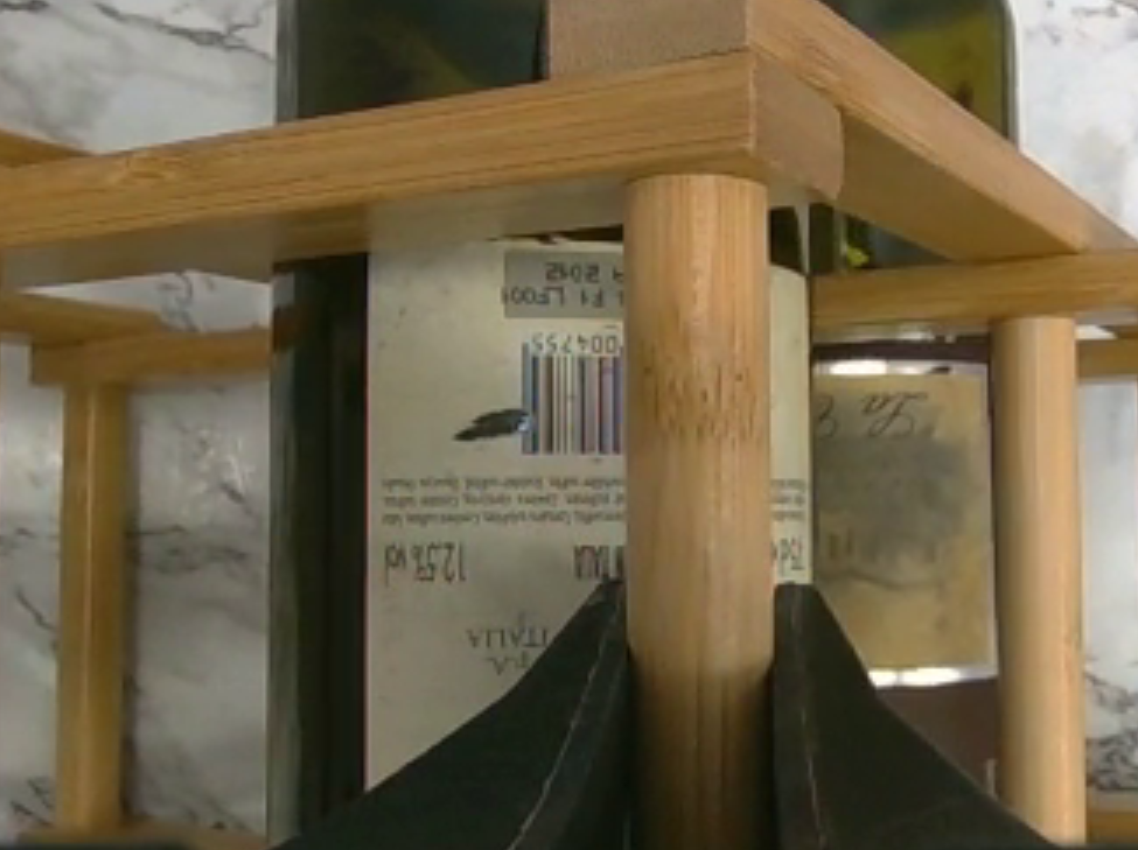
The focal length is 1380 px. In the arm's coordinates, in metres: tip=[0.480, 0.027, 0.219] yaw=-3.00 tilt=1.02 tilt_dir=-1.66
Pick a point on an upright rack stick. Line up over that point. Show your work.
Upright rack stick: pixel (698, 390)
Going straight down, the gripper lands at: (463, 596)
Gap right in the image ≈ -0.010 m (as if seen from straight overhead; perspective puts the point's pixel right of the landing spot)
Gap up in the image ≈ 0.021 m
Image right, in the arm's axes = (cos(yaw), sin(yaw)) = (cos(-3.00), sin(-3.00)) = (-0.990, -0.141)
Image up, in the arm's axes = (-sin(yaw), cos(yaw)) = (0.141, -0.990)
Move = gap right × image right + gap up × image up = -0.010 × (-0.990, -0.141) + 0.021 × (0.141, -0.990) = (0.013, -0.019) m
Goal = tip + move = (0.480, 0.027) + (0.013, -0.019) = (0.493, 0.008) m
Length of the move = √(0.013² + (-0.019)²) = 0.023 m
Lined up already (within 0.02 m)? 0.023 ≥ 0.02, so no
